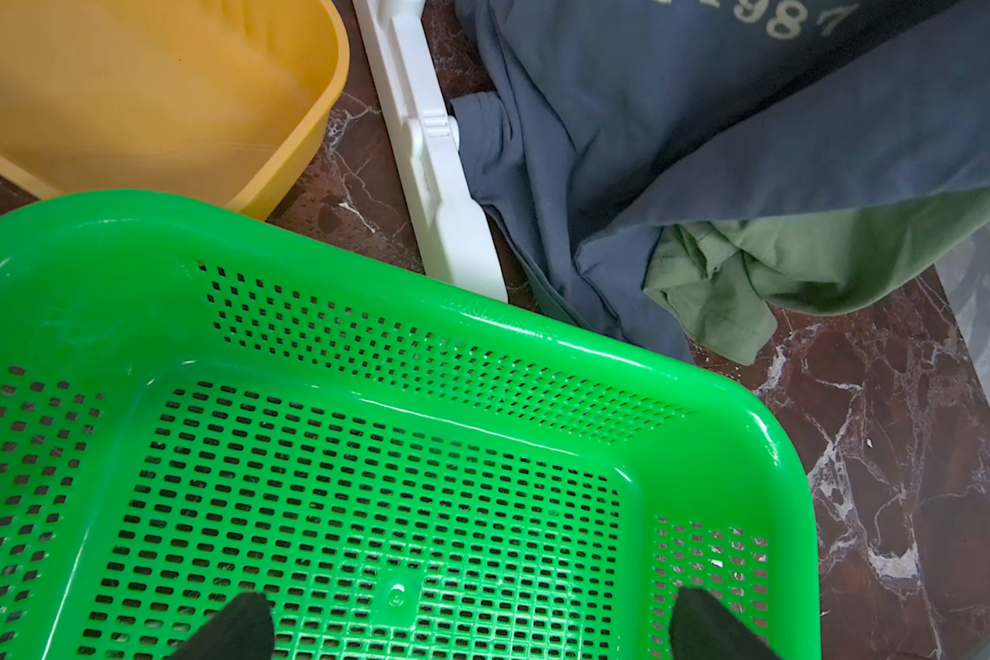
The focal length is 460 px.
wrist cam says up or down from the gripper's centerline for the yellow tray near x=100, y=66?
up
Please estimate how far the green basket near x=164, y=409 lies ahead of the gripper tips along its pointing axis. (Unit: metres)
0.13 m
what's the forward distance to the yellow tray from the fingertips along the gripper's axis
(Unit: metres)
0.23 m
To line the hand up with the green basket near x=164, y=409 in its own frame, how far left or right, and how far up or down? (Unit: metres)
left by 0.15 m; down by 0.04 m
